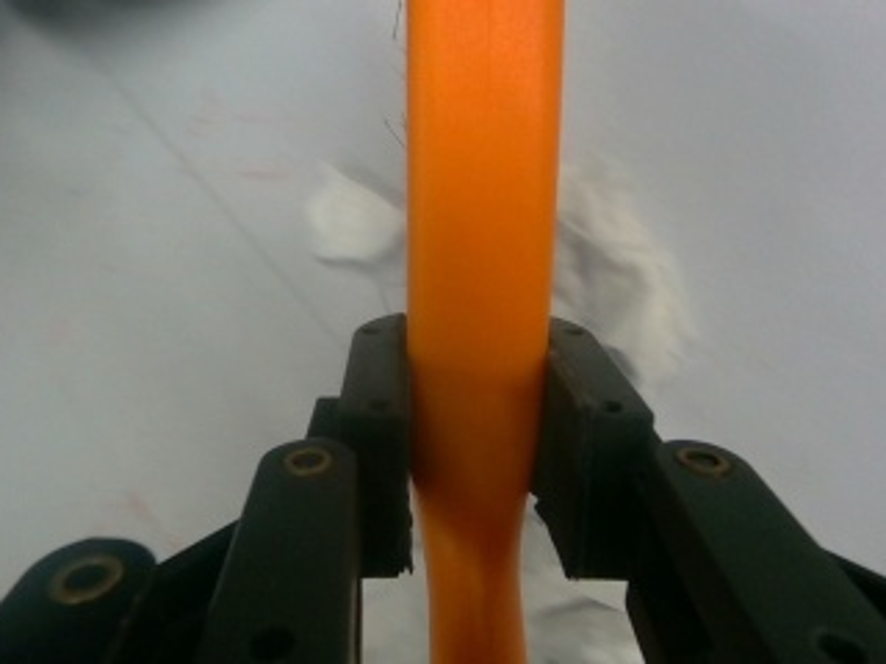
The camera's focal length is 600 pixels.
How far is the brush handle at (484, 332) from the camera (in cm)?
9.1
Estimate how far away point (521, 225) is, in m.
0.084
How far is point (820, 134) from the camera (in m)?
0.173
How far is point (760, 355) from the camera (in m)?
0.168
